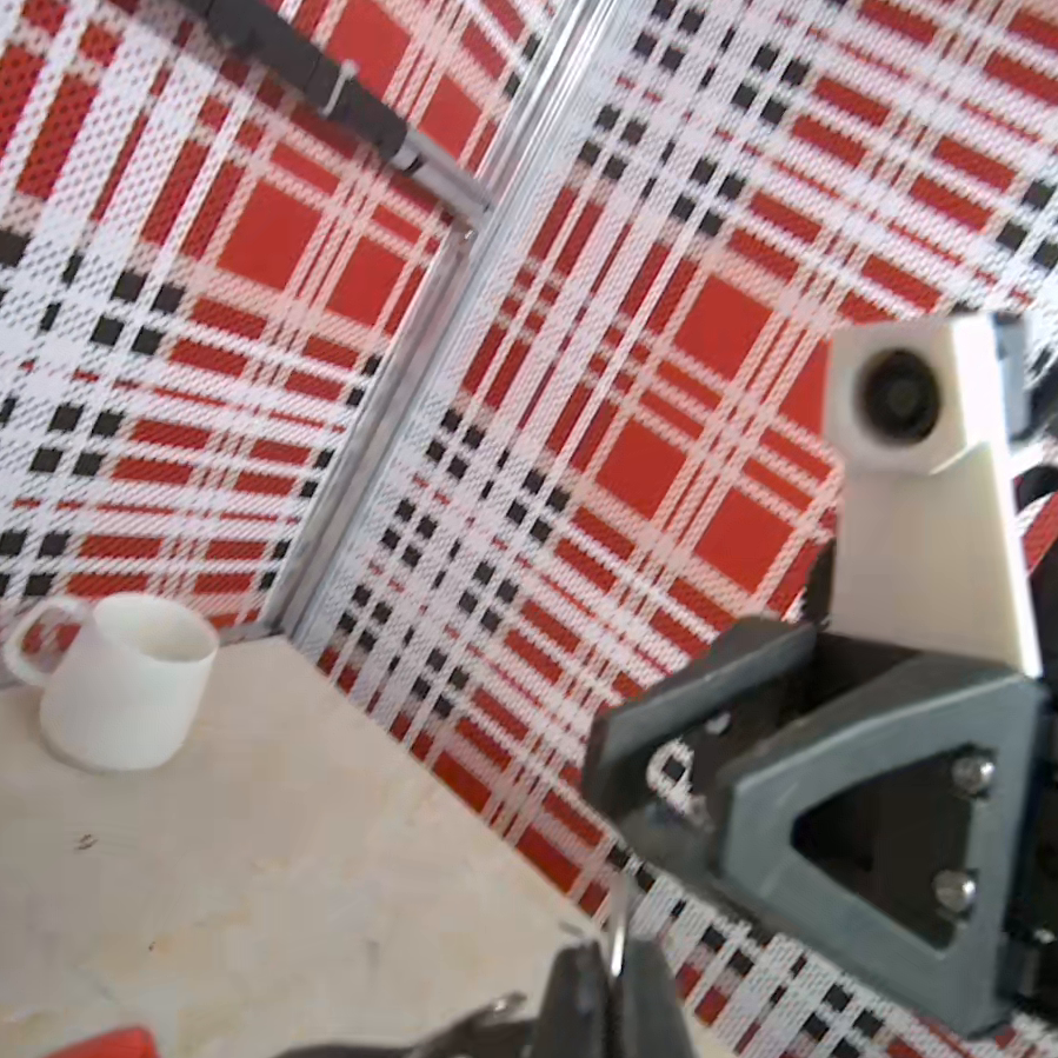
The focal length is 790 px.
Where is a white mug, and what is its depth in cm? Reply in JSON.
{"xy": [124, 690], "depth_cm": 52.7}
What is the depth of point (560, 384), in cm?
77.6
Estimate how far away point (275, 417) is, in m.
0.73
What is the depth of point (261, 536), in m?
0.81
